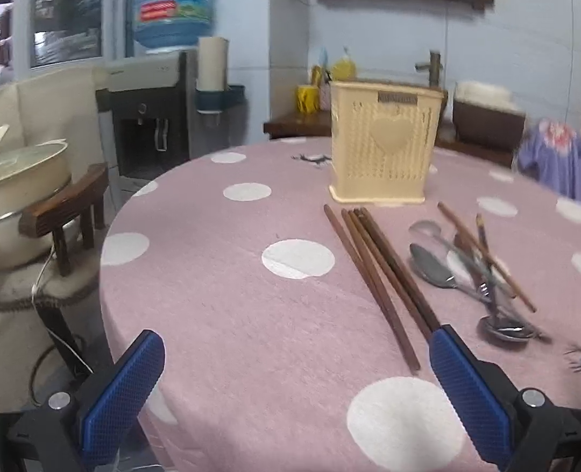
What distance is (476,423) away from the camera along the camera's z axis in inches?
2.72

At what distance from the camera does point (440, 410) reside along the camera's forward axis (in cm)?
16.2

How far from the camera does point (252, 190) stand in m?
0.479

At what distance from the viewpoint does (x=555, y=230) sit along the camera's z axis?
36.9cm

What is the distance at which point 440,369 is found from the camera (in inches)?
3.90

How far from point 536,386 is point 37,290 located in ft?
2.113

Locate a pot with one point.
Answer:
(6,191)

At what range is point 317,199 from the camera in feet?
1.464

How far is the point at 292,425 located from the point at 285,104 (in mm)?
1182

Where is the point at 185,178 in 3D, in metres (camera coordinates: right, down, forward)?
(-0.174, -0.095, 0.525)

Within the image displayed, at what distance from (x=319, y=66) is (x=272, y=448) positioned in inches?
54.64

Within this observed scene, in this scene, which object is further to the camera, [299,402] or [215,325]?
[215,325]

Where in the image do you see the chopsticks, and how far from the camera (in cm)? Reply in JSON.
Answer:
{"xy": [372, 275], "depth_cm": 28.3}

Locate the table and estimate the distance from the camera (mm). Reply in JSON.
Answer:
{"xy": [210, 305], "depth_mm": 253}

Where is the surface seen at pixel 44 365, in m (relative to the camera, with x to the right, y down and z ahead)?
(-0.813, 0.425, 0.800)

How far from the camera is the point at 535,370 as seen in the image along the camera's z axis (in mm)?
175

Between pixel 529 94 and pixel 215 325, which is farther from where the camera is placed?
pixel 529 94

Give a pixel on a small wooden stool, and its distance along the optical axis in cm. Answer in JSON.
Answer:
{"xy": [65, 212], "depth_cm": 42.3}

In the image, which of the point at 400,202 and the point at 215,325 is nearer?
the point at 215,325

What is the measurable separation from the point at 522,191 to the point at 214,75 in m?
0.838

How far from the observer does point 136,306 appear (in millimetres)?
247
